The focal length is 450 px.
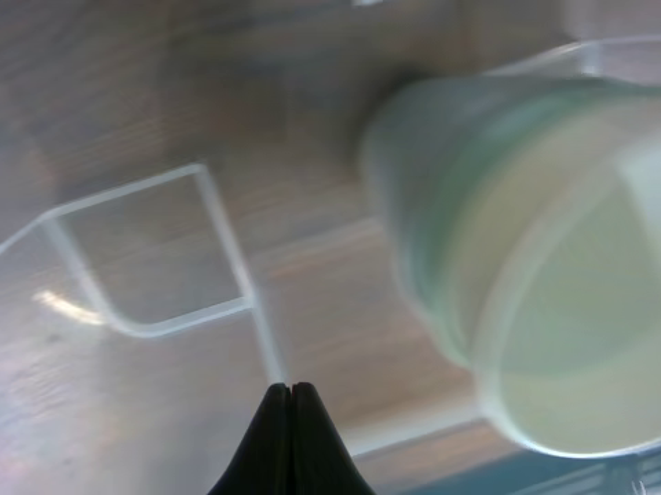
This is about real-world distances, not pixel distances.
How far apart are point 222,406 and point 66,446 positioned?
9.3 centimetres

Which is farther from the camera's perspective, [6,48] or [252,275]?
[252,275]

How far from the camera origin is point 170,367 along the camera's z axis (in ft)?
0.767

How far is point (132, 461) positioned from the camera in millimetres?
261

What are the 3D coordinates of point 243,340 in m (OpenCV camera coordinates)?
(-0.047, 0.050, 0.235)

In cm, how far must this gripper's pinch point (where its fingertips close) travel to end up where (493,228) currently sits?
5.5

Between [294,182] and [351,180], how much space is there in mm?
27

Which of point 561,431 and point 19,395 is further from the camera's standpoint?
point 19,395

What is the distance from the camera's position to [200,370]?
239 millimetres

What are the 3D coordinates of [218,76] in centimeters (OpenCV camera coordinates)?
(-4.4, -6.8, 17.3)

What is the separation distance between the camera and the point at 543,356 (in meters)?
0.113

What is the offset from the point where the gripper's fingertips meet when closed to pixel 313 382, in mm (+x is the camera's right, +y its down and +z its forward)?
(-2, 45, 164)

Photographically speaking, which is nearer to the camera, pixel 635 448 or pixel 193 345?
pixel 635 448

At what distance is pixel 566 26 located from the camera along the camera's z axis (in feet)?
0.633

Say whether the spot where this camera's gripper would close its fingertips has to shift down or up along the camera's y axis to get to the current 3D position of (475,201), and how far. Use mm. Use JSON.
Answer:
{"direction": "up", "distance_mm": 43}

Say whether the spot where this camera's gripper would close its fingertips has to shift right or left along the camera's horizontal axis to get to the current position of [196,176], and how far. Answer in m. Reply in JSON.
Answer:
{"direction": "left", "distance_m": 0.050}

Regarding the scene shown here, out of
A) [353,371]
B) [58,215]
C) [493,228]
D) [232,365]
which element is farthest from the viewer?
[353,371]

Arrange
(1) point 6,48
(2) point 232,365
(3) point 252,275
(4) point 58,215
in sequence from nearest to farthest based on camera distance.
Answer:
(1) point 6,48 < (4) point 58,215 < (3) point 252,275 < (2) point 232,365

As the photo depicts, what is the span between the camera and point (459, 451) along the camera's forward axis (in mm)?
317

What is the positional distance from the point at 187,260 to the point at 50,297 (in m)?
0.068

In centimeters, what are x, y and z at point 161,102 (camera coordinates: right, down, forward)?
(-6.7, -5.8, 17.3)

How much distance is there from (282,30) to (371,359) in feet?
0.581

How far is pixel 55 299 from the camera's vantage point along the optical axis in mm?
202

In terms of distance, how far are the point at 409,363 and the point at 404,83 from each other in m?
0.158

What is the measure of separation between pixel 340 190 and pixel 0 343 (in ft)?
0.598

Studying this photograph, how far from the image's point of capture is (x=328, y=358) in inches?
9.94

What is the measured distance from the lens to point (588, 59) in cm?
20.2
